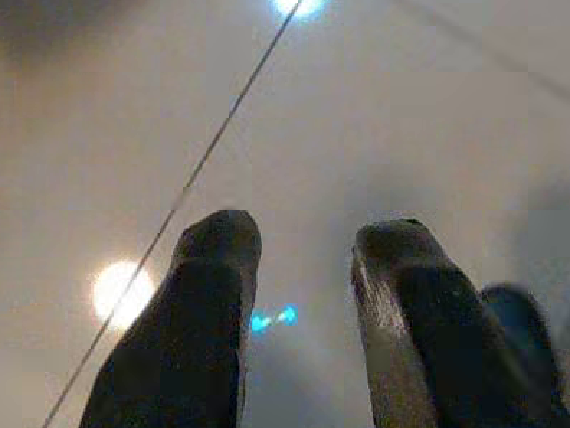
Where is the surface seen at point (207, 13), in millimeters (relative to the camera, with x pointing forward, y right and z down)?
(563, -76, -197)

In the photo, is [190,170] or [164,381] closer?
[164,381]

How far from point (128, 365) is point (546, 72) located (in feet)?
2.025

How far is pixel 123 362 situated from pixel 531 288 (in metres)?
0.562

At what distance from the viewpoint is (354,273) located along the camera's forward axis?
0.104m

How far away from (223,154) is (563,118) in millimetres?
340

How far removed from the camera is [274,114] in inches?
22.16

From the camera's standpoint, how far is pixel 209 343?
66 mm

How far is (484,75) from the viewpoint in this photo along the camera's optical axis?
0.583 meters

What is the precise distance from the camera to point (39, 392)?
1.713 feet

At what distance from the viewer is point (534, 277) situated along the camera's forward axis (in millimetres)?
568

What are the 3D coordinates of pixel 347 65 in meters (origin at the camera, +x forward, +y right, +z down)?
(0.572, 0.061, -0.146)

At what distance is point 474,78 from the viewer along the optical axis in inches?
22.90

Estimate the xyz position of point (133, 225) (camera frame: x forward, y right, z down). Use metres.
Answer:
(0.546, -0.144, 0.011)

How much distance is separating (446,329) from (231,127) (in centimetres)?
50.5

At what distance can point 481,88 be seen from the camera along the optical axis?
0.582 metres

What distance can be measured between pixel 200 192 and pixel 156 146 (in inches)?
2.42

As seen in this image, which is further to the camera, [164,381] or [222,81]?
[222,81]

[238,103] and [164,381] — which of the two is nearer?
[164,381]

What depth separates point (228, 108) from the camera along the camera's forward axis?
559 millimetres

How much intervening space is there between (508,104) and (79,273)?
44.6 cm
